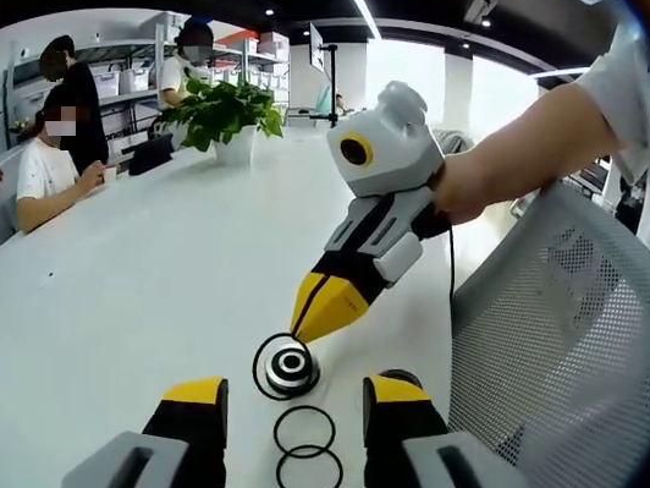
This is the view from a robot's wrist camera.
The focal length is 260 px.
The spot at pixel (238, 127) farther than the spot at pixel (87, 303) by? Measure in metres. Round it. 0.45 meters
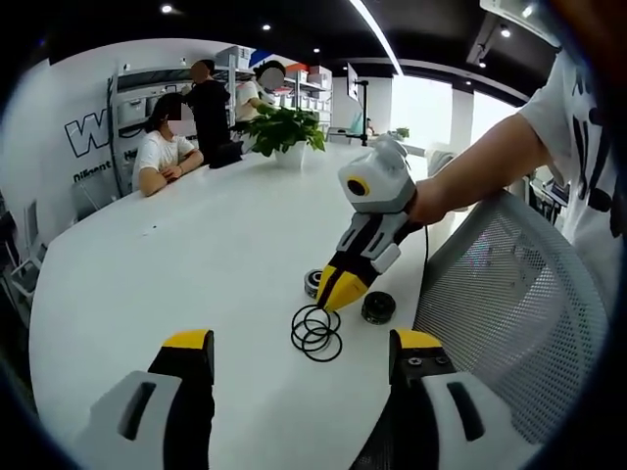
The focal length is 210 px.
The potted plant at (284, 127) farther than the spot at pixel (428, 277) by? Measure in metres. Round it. 0.45 meters
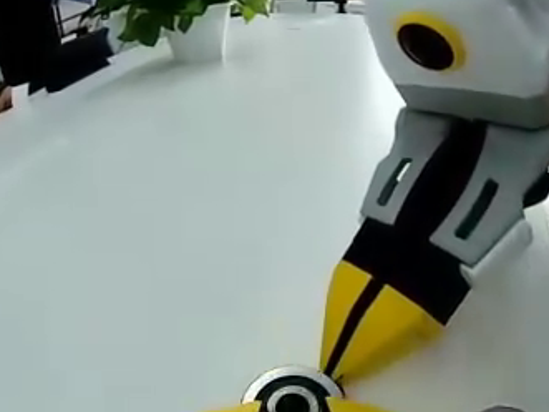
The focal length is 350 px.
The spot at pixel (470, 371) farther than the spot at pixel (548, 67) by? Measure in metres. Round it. 0.05 meters
